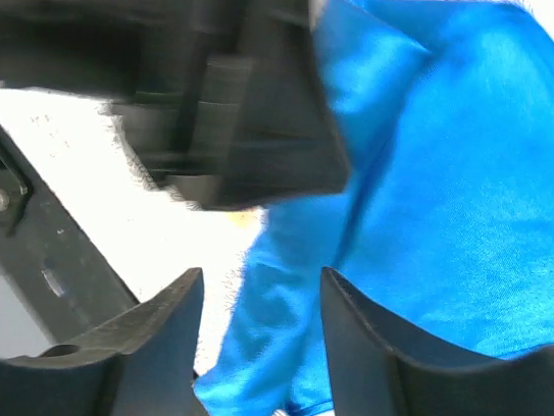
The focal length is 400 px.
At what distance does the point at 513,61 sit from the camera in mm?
162

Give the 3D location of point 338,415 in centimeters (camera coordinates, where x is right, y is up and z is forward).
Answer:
(1.7, -5.8, 10.9)

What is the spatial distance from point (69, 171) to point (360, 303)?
0.897ft

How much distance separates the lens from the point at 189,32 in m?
0.101

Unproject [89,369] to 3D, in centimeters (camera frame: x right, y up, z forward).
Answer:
(-2.6, -2.2, 5.3)

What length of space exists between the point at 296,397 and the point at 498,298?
12.3 centimetres

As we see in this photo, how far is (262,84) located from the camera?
0.125m

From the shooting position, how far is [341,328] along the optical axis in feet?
0.349

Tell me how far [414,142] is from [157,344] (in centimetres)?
14.6

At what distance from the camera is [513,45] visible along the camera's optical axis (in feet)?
0.530

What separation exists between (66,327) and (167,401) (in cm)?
30.5

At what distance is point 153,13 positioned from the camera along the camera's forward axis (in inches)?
3.98

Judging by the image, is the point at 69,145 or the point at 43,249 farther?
the point at 43,249

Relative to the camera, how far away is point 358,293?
11.4cm

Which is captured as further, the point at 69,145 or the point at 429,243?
the point at 69,145

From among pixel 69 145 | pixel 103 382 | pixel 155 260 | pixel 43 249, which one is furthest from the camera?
pixel 43 249

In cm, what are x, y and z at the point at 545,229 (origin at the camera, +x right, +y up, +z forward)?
(11.0, -0.9, 16.6)

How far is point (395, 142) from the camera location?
0.188m

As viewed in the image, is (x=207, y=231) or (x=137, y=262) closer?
(x=207, y=231)

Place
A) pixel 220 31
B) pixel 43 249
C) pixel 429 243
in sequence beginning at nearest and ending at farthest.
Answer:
1. pixel 220 31
2. pixel 429 243
3. pixel 43 249

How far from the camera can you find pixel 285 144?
0.478 feet

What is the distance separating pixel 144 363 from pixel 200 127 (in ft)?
0.221

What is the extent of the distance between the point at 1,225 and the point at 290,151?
13.23 inches
